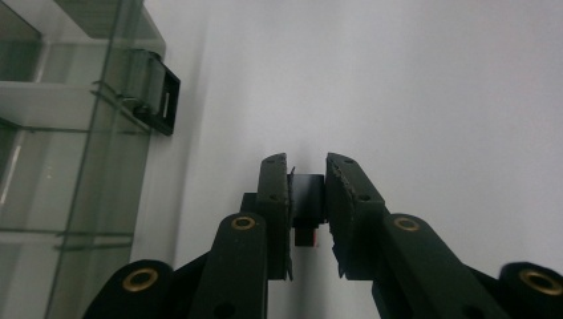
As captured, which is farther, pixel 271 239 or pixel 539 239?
pixel 539 239

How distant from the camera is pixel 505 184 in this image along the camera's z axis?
0.130 meters

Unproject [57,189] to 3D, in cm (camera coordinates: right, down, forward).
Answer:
(-10.1, 1.3, 12.8)

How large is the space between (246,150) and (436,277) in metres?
0.097

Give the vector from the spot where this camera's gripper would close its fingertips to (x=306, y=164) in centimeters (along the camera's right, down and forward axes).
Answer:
(0.2, -0.5, 1.9)

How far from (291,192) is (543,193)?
0.121m

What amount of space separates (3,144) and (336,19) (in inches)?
6.64

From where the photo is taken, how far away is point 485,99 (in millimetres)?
140

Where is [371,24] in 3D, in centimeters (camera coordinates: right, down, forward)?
(4.7, -7.1, 15.1)

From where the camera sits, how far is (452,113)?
13.8cm

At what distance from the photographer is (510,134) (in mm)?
135

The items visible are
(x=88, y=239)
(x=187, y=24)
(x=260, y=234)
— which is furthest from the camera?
(x=187, y=24)

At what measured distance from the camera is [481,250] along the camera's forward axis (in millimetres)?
123

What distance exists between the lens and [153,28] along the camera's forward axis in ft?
0.432

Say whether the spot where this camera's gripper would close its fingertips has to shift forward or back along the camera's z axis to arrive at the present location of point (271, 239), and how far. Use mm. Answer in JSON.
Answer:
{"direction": "back", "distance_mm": 38}

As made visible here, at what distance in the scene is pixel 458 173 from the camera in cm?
13.1

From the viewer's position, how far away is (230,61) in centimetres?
14.6

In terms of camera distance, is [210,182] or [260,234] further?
[210,182]

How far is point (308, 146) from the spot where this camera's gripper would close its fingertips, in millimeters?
25

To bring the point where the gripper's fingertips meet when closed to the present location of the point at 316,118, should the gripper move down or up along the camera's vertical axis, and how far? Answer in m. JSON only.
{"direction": "up", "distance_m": 0.027}

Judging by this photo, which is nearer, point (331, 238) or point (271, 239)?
point (271, 239)

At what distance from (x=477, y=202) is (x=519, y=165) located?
0.093ft

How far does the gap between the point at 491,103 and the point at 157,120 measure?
155 mm

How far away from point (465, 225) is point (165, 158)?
0.138 meters

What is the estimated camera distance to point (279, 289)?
11.9 centimetres

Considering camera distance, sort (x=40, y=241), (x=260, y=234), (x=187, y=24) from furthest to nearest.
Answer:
(x=187, y=24)
(x=40, y=241)
(x=260, y=234)

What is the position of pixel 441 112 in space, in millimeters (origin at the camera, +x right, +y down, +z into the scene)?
(77, -23, 138)
